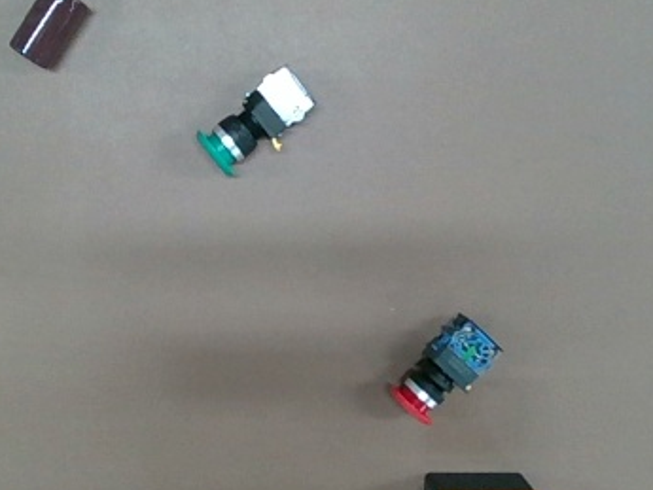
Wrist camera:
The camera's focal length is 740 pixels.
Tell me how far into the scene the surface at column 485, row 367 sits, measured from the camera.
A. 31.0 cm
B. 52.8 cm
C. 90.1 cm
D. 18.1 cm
B
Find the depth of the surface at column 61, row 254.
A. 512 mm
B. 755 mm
A
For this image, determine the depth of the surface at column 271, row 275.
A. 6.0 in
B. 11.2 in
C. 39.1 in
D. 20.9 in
D
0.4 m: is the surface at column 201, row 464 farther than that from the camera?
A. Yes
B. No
A
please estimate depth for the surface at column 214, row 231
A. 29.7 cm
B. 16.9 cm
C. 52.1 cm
C
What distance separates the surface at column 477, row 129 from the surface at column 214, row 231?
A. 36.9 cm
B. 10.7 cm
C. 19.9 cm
C
